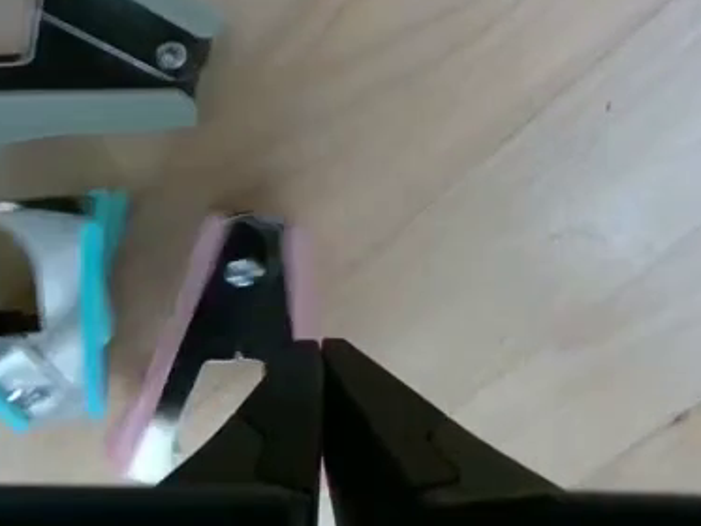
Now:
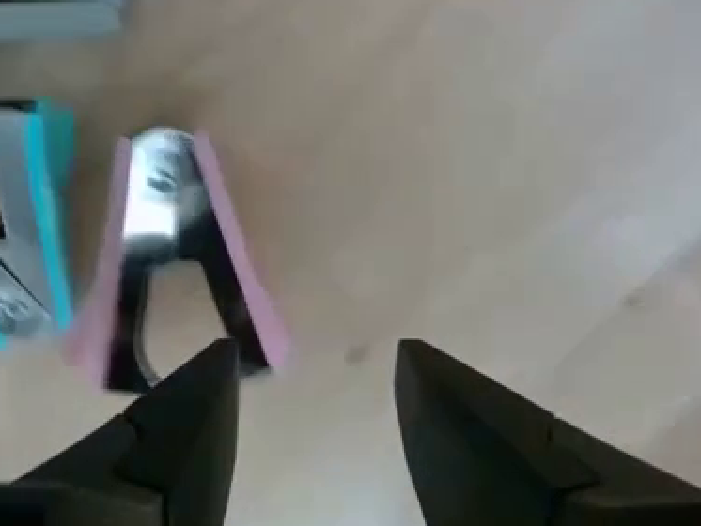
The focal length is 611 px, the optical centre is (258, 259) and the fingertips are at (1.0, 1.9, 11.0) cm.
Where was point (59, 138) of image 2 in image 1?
[112, 227]
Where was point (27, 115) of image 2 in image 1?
[84, 219]
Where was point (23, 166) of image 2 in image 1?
[73, 268]
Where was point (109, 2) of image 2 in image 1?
[188, 93]
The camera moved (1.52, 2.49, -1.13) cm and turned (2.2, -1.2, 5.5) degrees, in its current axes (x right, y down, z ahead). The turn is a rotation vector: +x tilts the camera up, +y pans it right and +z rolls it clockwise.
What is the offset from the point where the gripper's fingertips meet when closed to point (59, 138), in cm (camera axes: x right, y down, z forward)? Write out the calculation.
Same point in image 1: (112, 227)
Lens distortion: small
Corrected for the turn = (112, 227) rotated by (-2.2, 1.2, -5.5) degrees = (124, 264)
Parallax in y = 264 - 138 = 126 px
Pixels from centre = 264 - 259 = 5 px
Depth = (focal length × move down - pixels from centre × move ahead) / parallax = (611 × 2.49 - 5 × (-1.13)) / 126 = (1521.39 - (-5.65)) / 126 = 1527.04 / 126 = 12.1 cm
Right of the camera = (x - centre x) × depth / focal length = (59 - 258) × 12.1 / 611 = -3.9 cm
Down from the camera = (y - centre y) × depth / focal length = (138 - 259) × 12.1 / 611 = -2.4 cm
Offset = (right, down, depth) - fingertips = (-3.9, -2.4, 12.1) - (1.0, 1.9, 11.0) = (-4.9, -4.3, 1.1) cm
Would the fingertips close on that exact spot? no
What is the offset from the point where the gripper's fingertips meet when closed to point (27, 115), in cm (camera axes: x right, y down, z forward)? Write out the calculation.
Same point in image 1: (84, 219)
Lens distortion: small
Corrected for the turn = (84, 219) rotated by (-2.2, 1.2, -5.5) degrees = (96, 259)
Parallax in y = 259 - 115 = 144 px
Pixels from centre = 259 - 259 = 0 px
Depth = (focal length × move down - pixels from centre × move ahead) / parallax = (611 × 2.49 - 0 × (-1.13)) / 144 = (1521.39 - 0) / 144 = 1521.39 / 144 = 10.6 cm
Right of the camera = (x - centre x) × depth / focal length = (27 - 258) × 10.6 / 611 = -4.0 cm
Down from the camera = (y - centre y) × depth / focal length = (115 - 259) × 10.6 / 611 = -2.5 cm
Offset = (right, down, depth) - fingertips = (-4.0, -2.5, 10.6) - (1.0, 1.9, 11.0) = (-5.0, -4.4, -0.4) cm
Would the fingertips close on that exact spot? no
